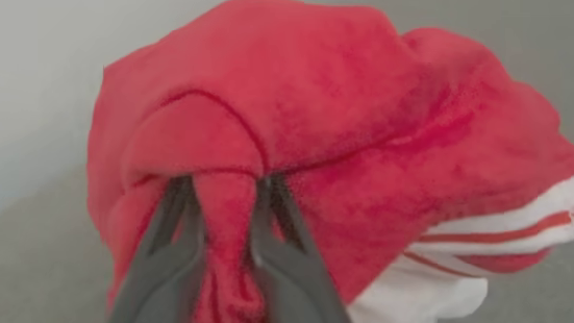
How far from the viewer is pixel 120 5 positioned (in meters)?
0.502

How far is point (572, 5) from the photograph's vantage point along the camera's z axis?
51.5 centimetres

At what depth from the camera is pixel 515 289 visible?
0.351m

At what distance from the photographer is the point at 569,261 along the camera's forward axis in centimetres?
36.2

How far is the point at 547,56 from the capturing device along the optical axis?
47.2cm
